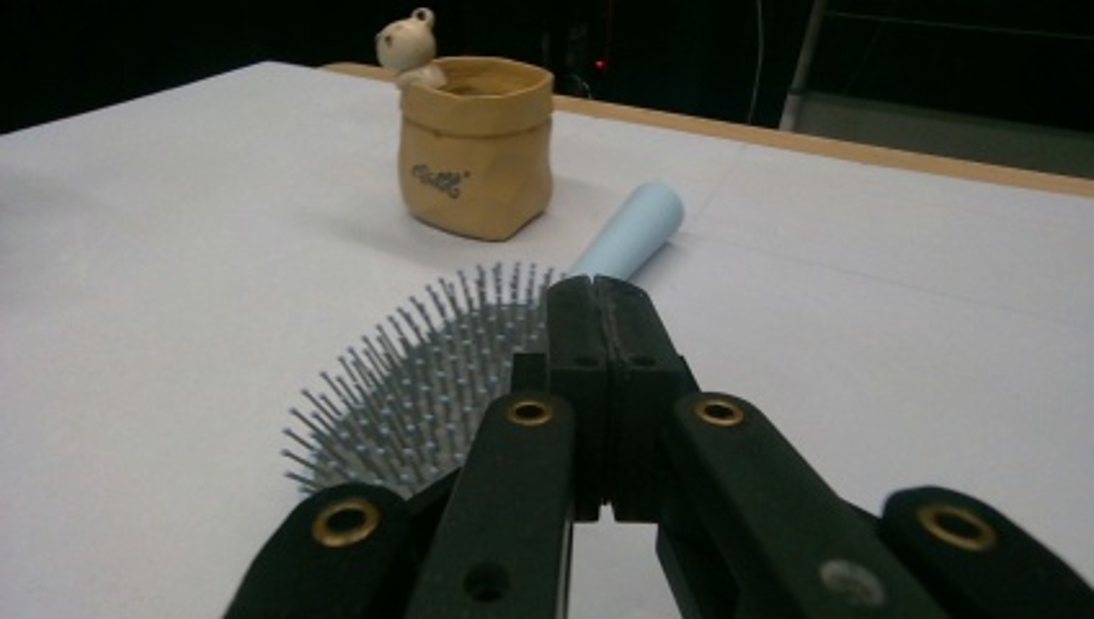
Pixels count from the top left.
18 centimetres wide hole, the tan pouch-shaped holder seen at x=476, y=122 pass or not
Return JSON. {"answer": true}
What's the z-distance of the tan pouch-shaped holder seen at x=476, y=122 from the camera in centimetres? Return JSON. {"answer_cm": 25.8}
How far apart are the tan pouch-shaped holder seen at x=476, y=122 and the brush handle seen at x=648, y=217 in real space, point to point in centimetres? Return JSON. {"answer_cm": 9.2}
